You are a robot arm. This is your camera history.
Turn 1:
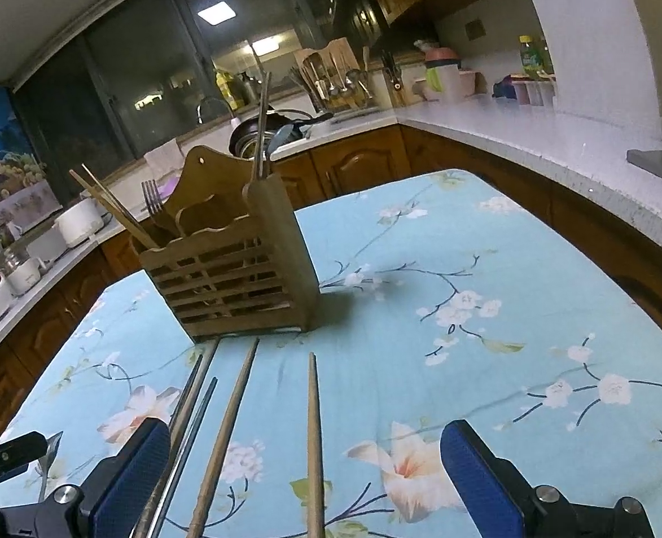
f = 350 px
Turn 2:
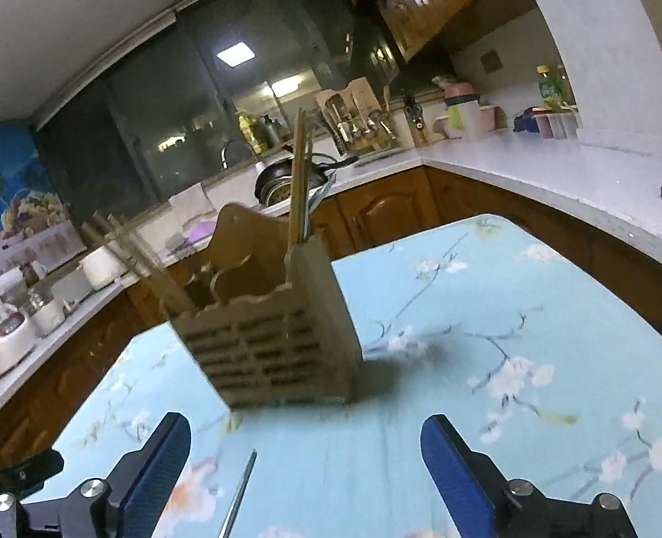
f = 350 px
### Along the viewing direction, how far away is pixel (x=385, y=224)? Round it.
133 cm

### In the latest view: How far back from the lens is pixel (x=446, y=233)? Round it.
55 cm

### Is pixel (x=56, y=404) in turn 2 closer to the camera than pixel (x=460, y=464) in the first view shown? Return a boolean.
false

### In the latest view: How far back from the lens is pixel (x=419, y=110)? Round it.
148 cm

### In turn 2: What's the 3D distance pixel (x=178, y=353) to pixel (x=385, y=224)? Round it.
98 cm

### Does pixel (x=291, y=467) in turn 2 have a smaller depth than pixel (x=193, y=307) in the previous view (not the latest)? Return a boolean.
true

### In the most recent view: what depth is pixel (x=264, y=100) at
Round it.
182 cm

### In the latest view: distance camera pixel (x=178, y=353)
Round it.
52 cm

